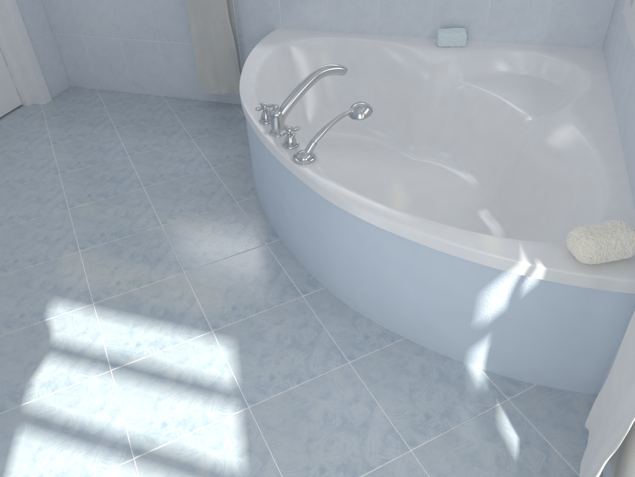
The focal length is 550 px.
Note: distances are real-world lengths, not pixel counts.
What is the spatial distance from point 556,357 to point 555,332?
98 millimetres

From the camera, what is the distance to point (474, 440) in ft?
4.86

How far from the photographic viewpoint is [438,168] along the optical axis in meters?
2.51

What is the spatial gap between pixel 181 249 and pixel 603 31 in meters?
2.02

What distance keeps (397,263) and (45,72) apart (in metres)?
2.73

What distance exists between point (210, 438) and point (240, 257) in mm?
767

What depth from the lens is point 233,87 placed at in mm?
3052

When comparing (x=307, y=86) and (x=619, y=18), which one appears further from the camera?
(x=619, y=18)

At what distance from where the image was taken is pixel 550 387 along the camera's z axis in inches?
63.0

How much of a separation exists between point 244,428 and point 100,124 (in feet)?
7.10

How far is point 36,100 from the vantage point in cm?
330

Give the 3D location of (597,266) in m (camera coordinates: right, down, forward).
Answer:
(0.68, 0.07, 1.34)

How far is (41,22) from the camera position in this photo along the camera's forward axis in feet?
10.5

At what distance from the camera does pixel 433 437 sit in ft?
4.89

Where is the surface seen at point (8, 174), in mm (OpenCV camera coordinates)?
(-1505, -313, 2683)

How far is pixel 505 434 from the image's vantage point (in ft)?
4.89

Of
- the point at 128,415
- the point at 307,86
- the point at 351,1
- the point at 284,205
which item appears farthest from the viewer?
the point at 351,1

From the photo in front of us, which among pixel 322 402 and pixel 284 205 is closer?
pixel 322 402

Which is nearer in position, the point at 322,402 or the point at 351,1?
the point at 322,402

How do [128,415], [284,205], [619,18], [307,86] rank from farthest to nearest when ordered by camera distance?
1. [619,18]
2. [284,205]
3. [307,86]
4. [128,415]

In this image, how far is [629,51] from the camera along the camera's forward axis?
1900 mm

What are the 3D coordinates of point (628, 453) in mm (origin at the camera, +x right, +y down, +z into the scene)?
(650, 448, 1150)

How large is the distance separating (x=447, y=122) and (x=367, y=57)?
20.4 inches
